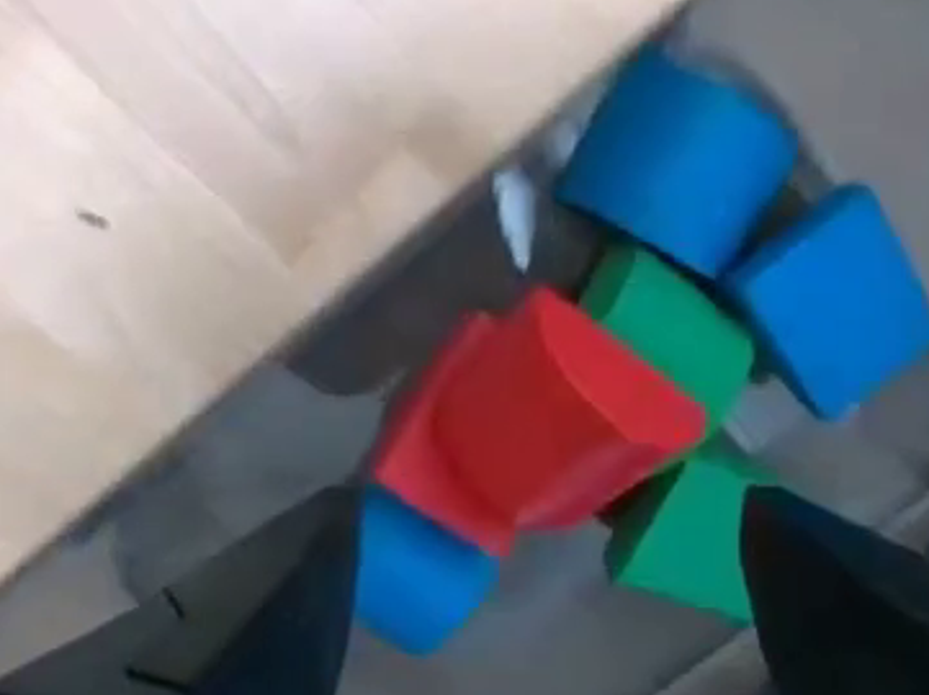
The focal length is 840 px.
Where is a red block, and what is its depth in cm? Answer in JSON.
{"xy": [562, 418], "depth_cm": 13.0}
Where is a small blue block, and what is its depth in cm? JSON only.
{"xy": [824, 292], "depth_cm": 15.6}
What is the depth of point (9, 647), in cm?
19.1
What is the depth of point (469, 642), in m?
0.197
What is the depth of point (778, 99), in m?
0.168
